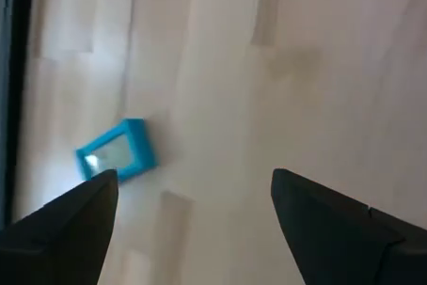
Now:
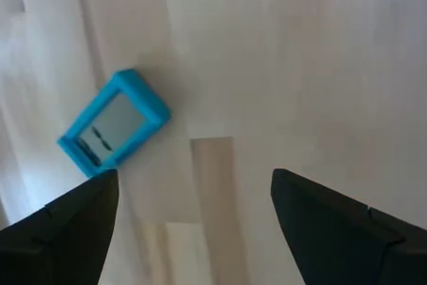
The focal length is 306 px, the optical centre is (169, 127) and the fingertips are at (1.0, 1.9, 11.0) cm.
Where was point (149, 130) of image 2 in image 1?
[132, 170]
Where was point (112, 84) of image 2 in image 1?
[121, 125]
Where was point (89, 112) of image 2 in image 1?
[100, 140]
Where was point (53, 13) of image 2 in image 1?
[107, 60]
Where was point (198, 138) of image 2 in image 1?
[170, 192]
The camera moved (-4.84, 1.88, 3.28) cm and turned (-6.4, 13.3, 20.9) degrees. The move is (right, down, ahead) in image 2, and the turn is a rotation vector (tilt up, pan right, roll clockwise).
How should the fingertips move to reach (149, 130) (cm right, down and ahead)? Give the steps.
Same point in image 1: (132, 170)
Lens distortion: small
Without the rotation = (132, 170) rotated by (6.4, -13.3, -20.9) degrees = (72, 161)
Disparity in x = 72 - 149 = -77 px
Pixels from centre = 72 - 169 = -97 px
Depth = (focal length · move right - pixels from centre · move ahead) / disparity = (306 · (-4.84) - (-97) · 3.28) / (-77) = (-1481.04 - (-318.16)) / (-77) = -1162.88 / (-77) = 15.1 cm
Right of the camera = (x - centre x) · depth / focal length = (149 - 169) · 15.1 / 306 = -1.0 cm
Down from the camera = (y - centre y) · depth / focal length = (130 - 127) · 15.1 / 306 = 0.1 cm
Offset = (right, down, depth) - fingertips = (-1.0, 0.1, 15.1) - (1.0, 1.9, 11.0) = (-2.0, -1.8, 4.1) cm
Is that point where the fingertips would close? no
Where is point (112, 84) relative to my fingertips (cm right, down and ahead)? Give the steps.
Same point in image 1: (121, 125)
Lens distortion: small
Without the rotation = (121, 125) rotated by (6.4, -13.3, -20.9) degrees = (42, 122)
Disparity in x = 42 - 112 = -70 px
Pixels from centre = 42 - 169 = -127 px
Depth = (focal length · move right - pixels from centre · move ahead) / disparity = (306 · (-4.84) - (-127) · 3.28) / (-70) = (-1481.04 - (-416.56)) / (-70) = -1064.48 / (-70) = 15.2 cm
Right of the camera = (x - centre x) · depth / focal length = (112 - 169) · 15.2 / 306 = -2.8 cm
Down from the camera = (y - centre y) · depth / focal length = (84 - 127) · 15.2 / 306 = -2.1 cm
Offset = (right, down, depth) - fingertips = (-2.8, -2.1, 15.2) - (1.0, 1.9, 11.0) = (-3.8, -4.0, 4.2) cm
Is that point where the fingertips would close? no
